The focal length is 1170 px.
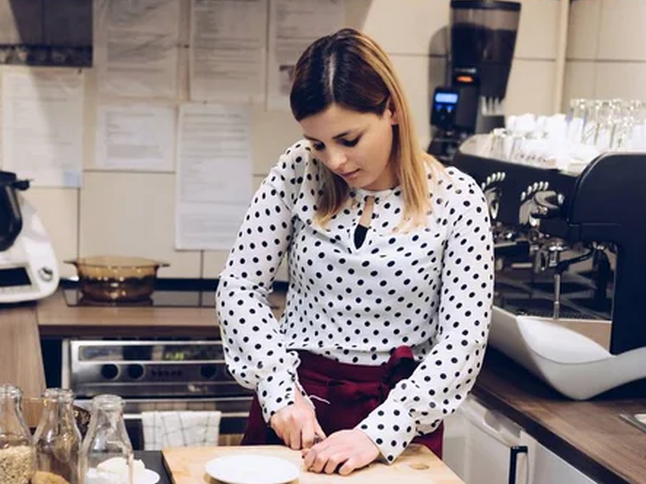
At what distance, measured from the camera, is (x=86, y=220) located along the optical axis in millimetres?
3159

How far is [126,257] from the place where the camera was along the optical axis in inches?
124

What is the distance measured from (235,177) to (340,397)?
1.33 meters

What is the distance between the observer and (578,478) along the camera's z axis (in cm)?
197

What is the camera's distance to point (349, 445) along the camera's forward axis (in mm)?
1712

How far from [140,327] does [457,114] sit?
103 centimetres

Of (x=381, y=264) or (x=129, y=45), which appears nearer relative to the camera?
(x=381, y=264)

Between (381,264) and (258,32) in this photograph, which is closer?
(381,264)

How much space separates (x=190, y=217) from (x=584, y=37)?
3.89 ft

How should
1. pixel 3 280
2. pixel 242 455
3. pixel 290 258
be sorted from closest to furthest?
pixel 242 455, pixel 290 258, pixel 3 280

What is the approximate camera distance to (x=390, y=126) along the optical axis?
187cm

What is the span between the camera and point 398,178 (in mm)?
1935

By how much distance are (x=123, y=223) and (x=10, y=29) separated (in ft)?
1.92

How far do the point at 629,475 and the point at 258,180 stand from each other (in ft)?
5.35

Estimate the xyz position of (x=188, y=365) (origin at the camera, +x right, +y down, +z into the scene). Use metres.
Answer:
(-0.32, 0.29, 2.78)

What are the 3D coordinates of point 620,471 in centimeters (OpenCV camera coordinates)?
(47, 36, 185)

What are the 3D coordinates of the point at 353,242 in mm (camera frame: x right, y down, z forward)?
(51, 1, 1942)

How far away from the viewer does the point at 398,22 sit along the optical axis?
3.23 m

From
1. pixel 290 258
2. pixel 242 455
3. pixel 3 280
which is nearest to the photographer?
pixel 242 455

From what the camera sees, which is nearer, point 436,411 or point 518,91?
point 436,411

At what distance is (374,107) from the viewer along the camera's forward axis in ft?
5.96

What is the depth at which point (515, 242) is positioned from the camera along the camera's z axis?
8.19 feet

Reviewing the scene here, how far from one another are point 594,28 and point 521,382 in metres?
1.20
